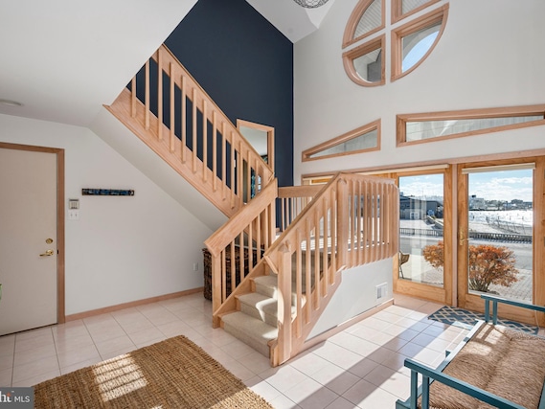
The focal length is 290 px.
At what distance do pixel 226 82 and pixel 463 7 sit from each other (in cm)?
366

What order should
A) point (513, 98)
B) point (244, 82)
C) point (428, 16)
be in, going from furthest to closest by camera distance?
1. point (244, 82)
2. point (428, 16)
3. point (513, 98)

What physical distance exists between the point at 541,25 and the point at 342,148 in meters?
2.86

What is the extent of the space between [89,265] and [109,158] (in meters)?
1.47

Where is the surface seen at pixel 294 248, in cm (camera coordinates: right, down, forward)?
(21, 42, 276)

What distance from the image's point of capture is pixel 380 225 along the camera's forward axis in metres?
3.82

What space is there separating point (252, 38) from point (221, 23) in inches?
26.2

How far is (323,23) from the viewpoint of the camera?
18.3 ft

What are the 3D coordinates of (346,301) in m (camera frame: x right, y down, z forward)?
(0.86, 1.13, 3.39)

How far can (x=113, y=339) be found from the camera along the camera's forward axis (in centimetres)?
323

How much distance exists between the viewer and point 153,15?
1.73 m

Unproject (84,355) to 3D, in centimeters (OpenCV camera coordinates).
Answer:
(-185, 149, 288)

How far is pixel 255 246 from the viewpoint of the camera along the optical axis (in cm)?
438

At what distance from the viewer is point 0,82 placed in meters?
2.46

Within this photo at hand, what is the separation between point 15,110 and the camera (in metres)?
3.20

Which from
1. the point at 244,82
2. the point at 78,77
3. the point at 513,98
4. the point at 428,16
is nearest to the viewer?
the point at 78,77

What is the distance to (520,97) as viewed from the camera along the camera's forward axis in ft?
11.0

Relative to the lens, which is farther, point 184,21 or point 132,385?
point 184,21

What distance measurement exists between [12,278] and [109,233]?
1097 mm

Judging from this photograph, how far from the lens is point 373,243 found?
3660mm

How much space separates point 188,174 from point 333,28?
4064 millimetres

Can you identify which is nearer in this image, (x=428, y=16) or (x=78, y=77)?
(x=78, y=77)

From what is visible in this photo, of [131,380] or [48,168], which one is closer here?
[131,380]
